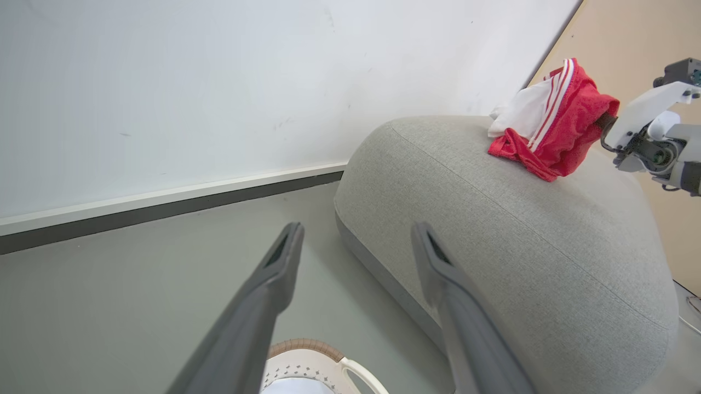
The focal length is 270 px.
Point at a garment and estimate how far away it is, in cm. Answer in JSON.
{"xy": [546, 132], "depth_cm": 39.7}
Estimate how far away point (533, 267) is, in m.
0.346
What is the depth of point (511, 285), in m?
0.359
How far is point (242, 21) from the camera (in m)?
0.429
